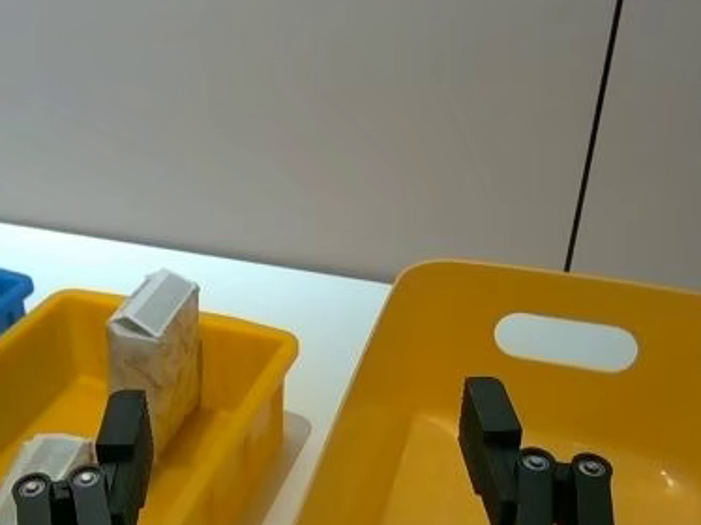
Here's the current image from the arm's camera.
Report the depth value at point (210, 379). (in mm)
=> About 482mm.
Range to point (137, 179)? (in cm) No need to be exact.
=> Estimated at 69cm.
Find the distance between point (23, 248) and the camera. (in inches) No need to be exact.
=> Around 27in.
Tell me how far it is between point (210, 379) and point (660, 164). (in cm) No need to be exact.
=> I'd say 37cm.
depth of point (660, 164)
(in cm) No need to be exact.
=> Looks like 58cm.
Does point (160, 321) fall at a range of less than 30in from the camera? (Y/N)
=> Y
